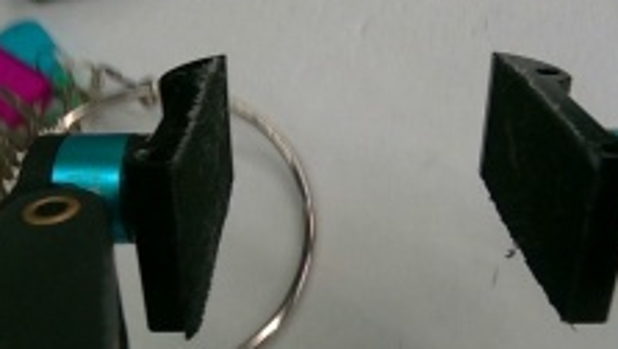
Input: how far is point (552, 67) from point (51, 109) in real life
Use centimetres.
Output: roughly 15.6 cm
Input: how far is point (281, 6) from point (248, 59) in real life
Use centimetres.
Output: roughly 2.7 cm
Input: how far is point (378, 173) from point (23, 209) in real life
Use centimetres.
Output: roughly 11.7 cm
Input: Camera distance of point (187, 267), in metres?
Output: roughly 0.086 m
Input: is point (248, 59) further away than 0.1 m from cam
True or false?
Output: true
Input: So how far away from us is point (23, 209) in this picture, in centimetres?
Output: roughly 7.4 cm
